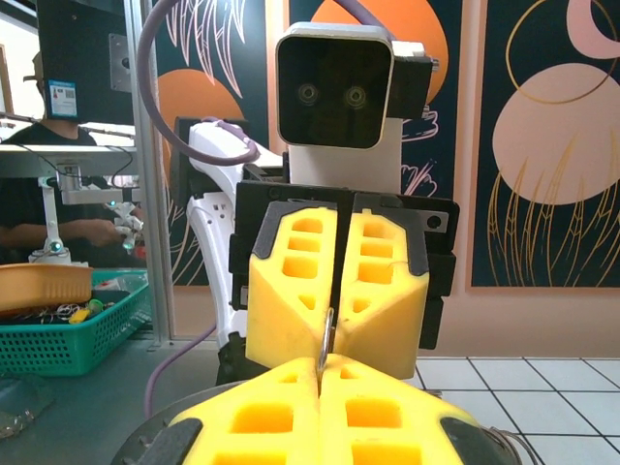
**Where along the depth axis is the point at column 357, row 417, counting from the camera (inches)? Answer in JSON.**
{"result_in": 2.8}

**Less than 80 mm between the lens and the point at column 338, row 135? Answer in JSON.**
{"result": false}

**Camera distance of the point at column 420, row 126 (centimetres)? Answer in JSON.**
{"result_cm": 70.7}

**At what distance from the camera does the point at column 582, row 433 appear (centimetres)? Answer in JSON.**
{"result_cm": 49.2}

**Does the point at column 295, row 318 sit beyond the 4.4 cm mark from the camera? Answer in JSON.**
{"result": true}

